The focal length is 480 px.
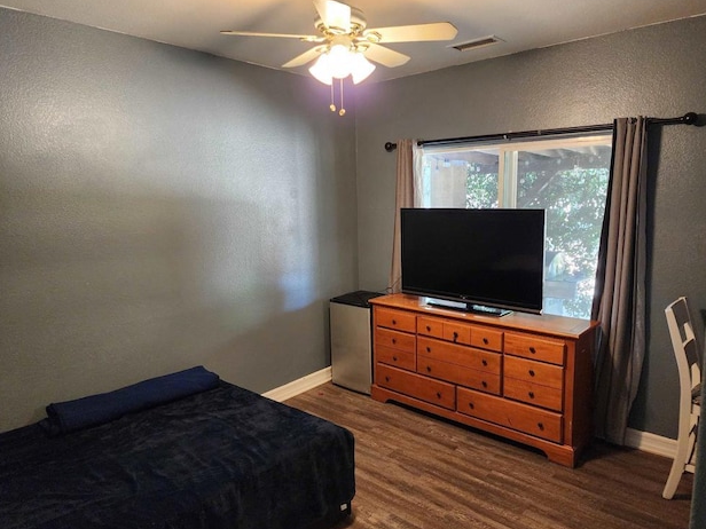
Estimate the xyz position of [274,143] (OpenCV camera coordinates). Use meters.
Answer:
(-0.61, -0.94, 3.71)

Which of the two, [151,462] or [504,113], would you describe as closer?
[151,462]

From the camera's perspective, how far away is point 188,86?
3.16m

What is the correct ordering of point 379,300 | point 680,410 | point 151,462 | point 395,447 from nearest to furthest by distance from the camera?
point 151,462 → point 680,410 → point 395,447 → point 379,300

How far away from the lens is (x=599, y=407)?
310cm

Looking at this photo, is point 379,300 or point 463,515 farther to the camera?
point 379,300

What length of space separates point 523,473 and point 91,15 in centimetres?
352

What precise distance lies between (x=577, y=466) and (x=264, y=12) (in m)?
3.16

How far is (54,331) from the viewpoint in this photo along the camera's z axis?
2.67 m

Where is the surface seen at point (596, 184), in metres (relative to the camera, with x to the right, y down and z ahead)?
(1.65, -0.54, 3.21)

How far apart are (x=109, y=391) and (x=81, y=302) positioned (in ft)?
1.88

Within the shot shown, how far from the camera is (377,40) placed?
7.44ft

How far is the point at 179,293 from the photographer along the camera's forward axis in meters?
3.21

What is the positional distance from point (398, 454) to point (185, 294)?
1.76 m

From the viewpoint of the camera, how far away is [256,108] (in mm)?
3576

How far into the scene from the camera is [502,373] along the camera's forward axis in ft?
10.1

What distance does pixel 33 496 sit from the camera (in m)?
1.97

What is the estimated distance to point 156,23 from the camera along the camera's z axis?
2680 mm

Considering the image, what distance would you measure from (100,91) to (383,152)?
2230 millimetres

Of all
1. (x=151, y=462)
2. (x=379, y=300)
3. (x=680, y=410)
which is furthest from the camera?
(x=379, y=300)

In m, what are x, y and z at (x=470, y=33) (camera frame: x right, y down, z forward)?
(0.72, -1.42, 2.93)

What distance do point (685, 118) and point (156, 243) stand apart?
10.7 ft

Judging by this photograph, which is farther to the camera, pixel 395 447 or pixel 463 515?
pixel 395 447
